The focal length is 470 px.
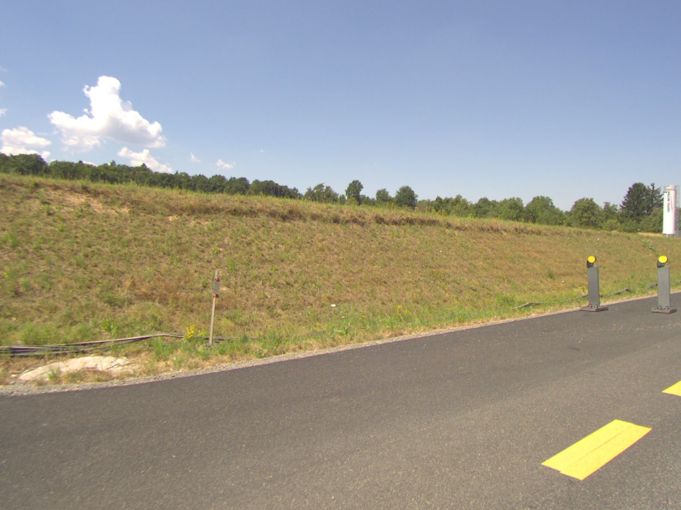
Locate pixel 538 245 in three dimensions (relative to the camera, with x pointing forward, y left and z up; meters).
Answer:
(24.03, -10.07, 0.49)

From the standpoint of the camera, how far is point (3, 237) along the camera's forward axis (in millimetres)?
9680

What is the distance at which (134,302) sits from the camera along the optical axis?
9470mm

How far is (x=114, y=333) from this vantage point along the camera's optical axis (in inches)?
328

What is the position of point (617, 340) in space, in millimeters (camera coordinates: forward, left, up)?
(8132, -4746, -1415)

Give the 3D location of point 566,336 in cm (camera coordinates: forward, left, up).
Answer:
(854, -407, -142)

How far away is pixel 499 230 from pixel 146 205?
17002 millimetres

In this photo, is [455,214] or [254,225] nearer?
[254,225]

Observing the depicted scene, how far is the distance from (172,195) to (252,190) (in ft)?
10.5

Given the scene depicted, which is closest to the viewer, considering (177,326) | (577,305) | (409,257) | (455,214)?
(177,326)

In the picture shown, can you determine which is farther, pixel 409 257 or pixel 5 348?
pixel 409 257

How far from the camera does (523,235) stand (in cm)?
2440

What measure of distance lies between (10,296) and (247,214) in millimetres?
6916

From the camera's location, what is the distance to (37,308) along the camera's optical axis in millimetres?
8427

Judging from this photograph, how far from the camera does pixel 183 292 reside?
10261 mm

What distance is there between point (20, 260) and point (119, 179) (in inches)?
179

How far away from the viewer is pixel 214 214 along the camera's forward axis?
13525mm

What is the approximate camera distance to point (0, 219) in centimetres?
1019

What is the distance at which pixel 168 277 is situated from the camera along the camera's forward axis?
10.6 m

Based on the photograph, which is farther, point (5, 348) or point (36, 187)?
point (36, 187)

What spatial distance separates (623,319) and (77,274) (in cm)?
1167

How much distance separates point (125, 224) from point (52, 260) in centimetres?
226

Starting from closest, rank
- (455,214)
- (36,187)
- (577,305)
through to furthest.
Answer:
(36,187) < (577,305) < (455,214)
